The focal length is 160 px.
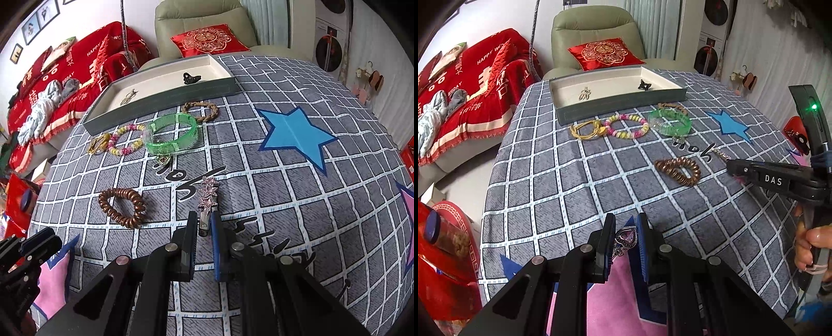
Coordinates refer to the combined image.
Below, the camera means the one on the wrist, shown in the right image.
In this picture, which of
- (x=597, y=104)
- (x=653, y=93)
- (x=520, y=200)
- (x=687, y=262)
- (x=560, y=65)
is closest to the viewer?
(x=687, y=262)

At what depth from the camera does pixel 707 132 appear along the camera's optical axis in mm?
262

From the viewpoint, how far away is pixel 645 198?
17.3cm

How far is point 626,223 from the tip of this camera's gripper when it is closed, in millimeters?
27

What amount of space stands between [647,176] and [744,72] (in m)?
2.462

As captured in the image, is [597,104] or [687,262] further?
[597,104]

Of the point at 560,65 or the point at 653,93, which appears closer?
the point at 653,93

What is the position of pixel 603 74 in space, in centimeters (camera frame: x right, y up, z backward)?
(-6.8, 29.6, -39.2)

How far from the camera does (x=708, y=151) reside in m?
0.228

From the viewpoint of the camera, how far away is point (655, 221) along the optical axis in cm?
15.6

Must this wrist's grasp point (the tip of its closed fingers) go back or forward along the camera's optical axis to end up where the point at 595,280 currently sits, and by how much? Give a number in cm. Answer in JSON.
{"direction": "back", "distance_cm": 6.6}

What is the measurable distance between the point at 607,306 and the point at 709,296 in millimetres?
97

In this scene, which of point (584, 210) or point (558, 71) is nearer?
point (584, 210)

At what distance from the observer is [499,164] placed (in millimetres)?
188

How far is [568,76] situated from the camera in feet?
1.153

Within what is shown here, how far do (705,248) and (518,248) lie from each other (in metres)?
0.196

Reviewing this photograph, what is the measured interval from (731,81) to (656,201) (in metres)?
2.582

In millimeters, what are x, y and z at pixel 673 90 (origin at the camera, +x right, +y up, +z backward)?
(101, 186, -298)

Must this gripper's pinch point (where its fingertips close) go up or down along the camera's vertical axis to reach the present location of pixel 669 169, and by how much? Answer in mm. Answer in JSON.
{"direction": "up", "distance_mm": 43}

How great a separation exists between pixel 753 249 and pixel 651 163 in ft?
0.577

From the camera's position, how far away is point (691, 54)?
1074 millimetres

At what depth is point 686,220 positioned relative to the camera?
0.517 ft

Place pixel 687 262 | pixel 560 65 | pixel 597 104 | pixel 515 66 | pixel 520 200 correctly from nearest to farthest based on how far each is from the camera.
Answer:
1. pixel 687 262
2. pixel 520 200
3. pixel 597 104
4. pixel 515 66
5. pixel 560 65

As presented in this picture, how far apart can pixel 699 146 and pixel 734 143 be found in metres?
0.094

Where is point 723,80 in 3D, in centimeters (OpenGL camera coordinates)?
(150.3, 150.1, -181.5)

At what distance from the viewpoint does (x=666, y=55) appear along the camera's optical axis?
103.6 cm

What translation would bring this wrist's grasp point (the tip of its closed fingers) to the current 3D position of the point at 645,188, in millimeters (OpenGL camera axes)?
(22, 22, -51)
